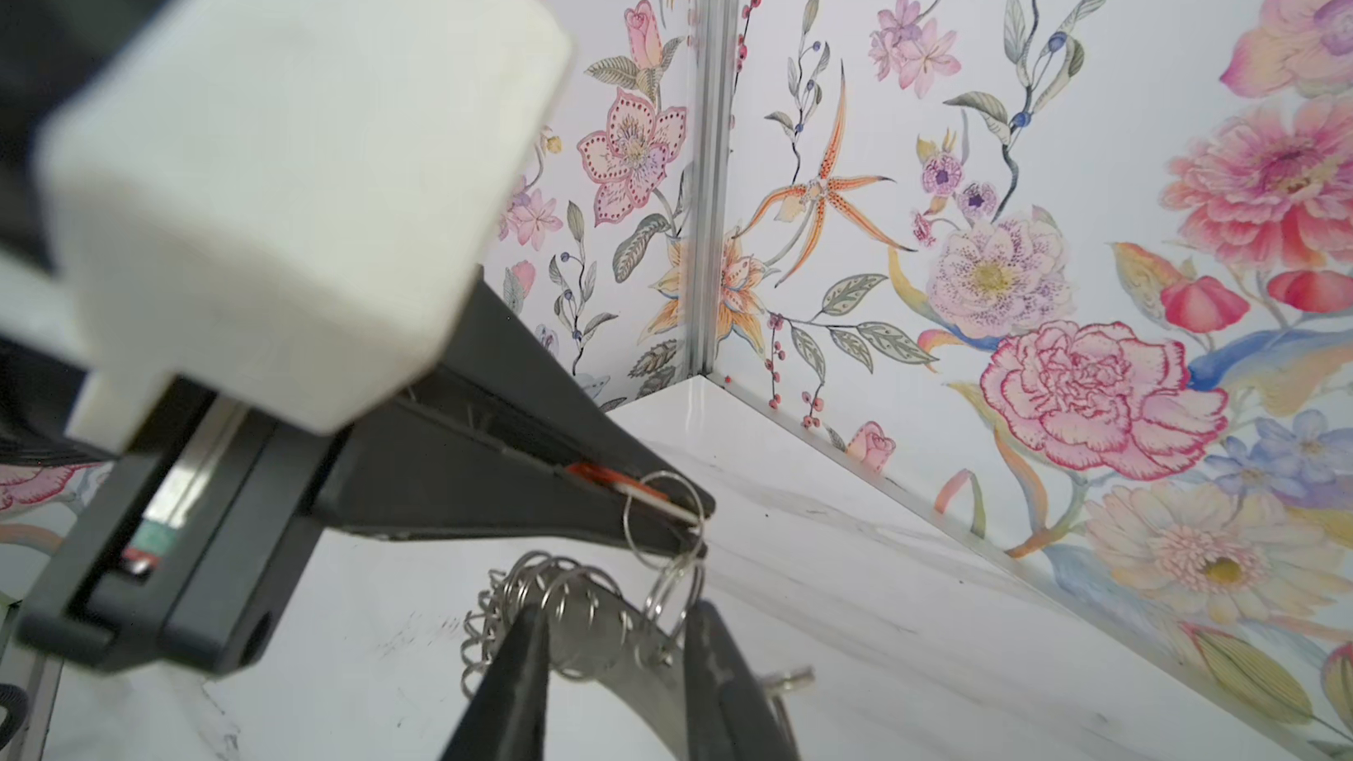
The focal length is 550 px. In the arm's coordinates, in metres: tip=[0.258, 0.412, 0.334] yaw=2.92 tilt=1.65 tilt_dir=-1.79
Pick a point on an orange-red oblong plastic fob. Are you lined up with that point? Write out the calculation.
Orange-red oblong plastic fob: at (601, 478)
Where the gripper would land if it went straight down: below the image
Error right in the image ≈ -0.002 m
Error up in the image ≈ 0.025 m
Image right, in the arm's axes = (cos(yaw), sin(yaw)) = (cos(2.92), sin(2.92)) = (-0.976, 0.220)
Image up, in the arm's axes = (-sin(yaw), cos(yaw)) = (-0.220, -0.976)
Move = error right × image right + error up × image up = -0.002 × (-0.976, 0.220) + 0.025 × (-0.220, -0.976) = (-0.004, -0.025) m
Goal = tip + move = (0.258, 0.412) + (-0.004, -0.025) = (0.254, 0.387) m
Length of the move = √((-0.004)² + (-0.025)²) = 0.025 m
Lined up (within 0.02 m)? 0.025 ≥ 0.02, so no
